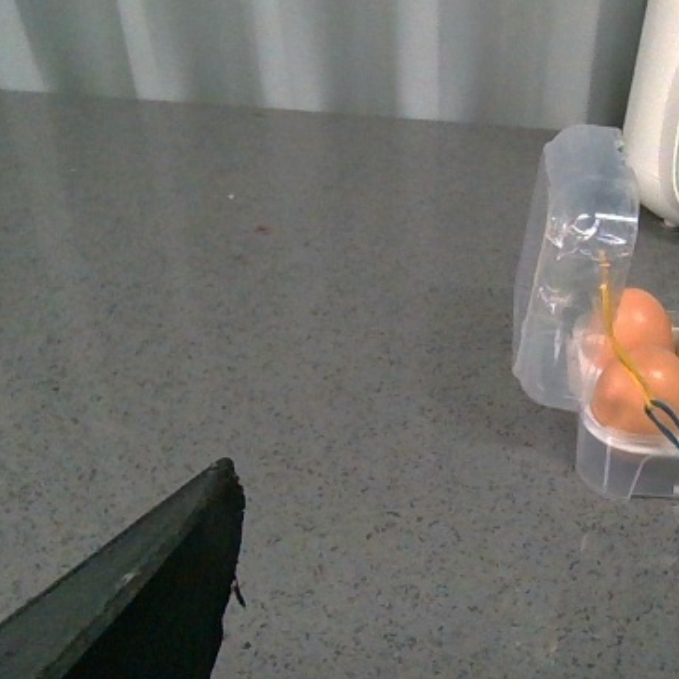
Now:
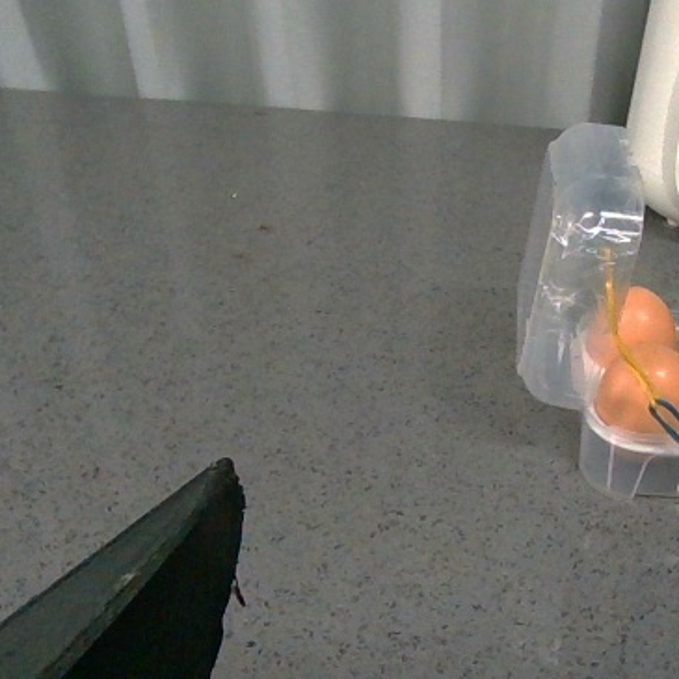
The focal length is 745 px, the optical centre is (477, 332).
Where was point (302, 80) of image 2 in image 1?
[299, 82]
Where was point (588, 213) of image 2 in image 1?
[583, 214]
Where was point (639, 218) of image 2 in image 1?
[633, 220]
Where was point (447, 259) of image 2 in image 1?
[444, 260]
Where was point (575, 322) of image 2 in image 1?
[571, 324]
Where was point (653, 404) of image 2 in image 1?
[649, 405]
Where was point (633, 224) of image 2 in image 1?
[628, 225]
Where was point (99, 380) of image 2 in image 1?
[96, 382]
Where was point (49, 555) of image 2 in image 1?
[45, 557]
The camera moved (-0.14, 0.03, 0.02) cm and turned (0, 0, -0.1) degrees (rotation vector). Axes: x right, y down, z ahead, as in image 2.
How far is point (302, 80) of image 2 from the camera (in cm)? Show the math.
Match in image 1: (299, 82)
Lens distortion: small
Corrected for the turn = (299, 82) rotated by (0, 0, 0.1) degrees = (299, 82)
Parallax in x = 299 - 302 = -3 px, too small to triangulate
Depth ≈ 75.4 cm
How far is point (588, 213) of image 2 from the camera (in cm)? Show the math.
Match in image 1: (583, 214)
Lens distortion: small
Corrected for the turn = (583, 214) rotated by (0, 0, 0.1) degrees = (583, 214)
Parallax in x = 583 - 588 = -5 px, too small to triangulate
Depth ≈ 28.6 cm
